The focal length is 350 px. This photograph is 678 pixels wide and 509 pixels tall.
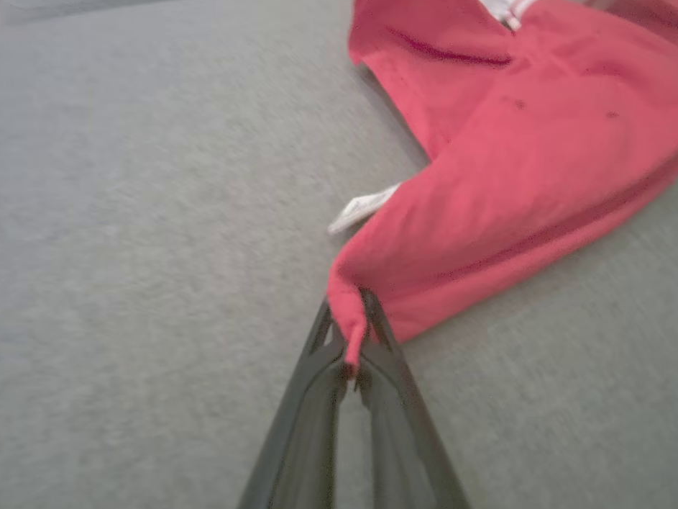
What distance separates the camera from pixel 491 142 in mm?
145

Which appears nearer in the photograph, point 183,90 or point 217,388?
point 217,388

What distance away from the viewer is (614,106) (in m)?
0.163

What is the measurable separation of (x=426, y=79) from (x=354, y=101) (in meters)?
0.039

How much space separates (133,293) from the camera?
11.6 centimetres

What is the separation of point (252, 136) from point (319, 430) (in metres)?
0.138

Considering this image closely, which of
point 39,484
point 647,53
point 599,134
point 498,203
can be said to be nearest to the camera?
point 39,484

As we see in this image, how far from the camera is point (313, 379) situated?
0.233 ft

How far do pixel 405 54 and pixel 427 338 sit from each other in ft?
0.520

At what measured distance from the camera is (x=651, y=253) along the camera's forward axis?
14.5 centimetres

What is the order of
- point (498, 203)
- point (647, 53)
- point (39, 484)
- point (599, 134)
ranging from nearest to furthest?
point (39, 484)
point (498, 203)
point (599, 134)
point (647, 53)

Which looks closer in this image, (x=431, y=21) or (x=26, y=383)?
(x=26, y=383)

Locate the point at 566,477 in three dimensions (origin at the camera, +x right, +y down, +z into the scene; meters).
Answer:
(0.069, 0.068, 0.099)

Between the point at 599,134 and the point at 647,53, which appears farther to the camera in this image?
the point at 647,53

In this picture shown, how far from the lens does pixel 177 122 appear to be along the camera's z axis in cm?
16.8

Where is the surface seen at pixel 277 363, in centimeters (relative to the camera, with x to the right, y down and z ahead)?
(-1.9, 3.4, 10.7)

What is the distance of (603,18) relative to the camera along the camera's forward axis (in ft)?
0.667

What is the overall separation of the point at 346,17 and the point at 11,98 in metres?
0.208

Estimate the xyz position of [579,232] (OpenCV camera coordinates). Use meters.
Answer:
(0.097, -0.009, 0.138)

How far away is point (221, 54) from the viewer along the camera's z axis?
0.209 metres

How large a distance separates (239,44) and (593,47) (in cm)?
20.2

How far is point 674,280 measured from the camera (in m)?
0.139

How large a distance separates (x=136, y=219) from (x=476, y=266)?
12.7cm
